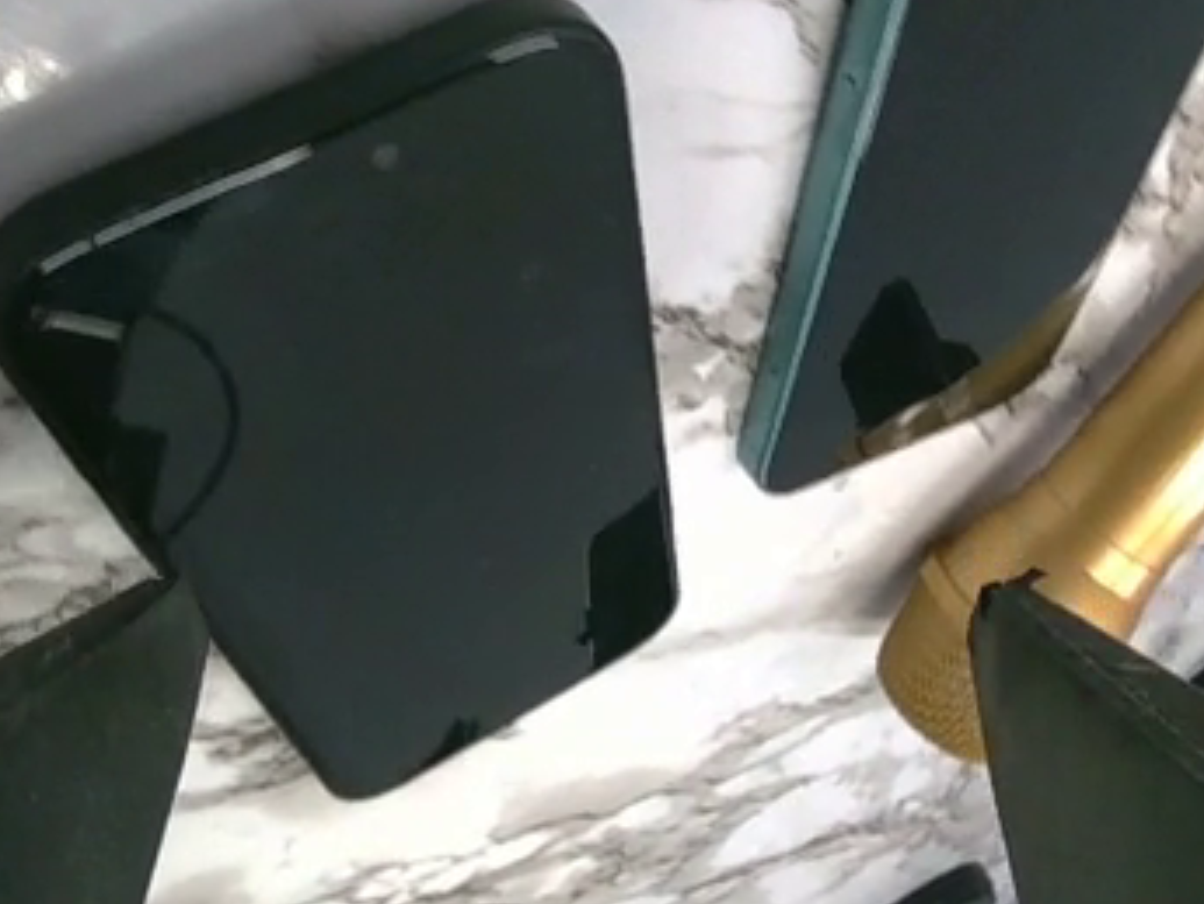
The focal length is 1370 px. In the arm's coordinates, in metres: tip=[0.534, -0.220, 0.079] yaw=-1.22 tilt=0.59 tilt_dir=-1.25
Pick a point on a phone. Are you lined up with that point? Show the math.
Phone: pixel (333, 336)
Spot straight below the gripper: (411, 385)
Gap right in the picture: about -0.008 m
Gap up in the picture: about 0.013 m
Picture right, in the arm's axes = (cos(yaw), sin(yaw)) = (cos(-1.22), sin(-1.22)) = (0.344, -0.939)
Picture up, in the arm's axes = (-sin(yaw), cos(yaw)) = (0.939, 0.344)
Move = gap right * picture right + gap up * picture up = -0.008 * (0.344, -0.939) + 0.013 * (0.939, 0.344) = (0.009, 0.012) m
Target = tip + move = (0.534, -0.220) + (0.009, 0.012) = (0.543, -0.208) m
Length of the move = sqrt(0.009^2 + 0.012^2) = 0.015 m
Lined up (within 0.02 m)? 0.015 < 0.02, so yes
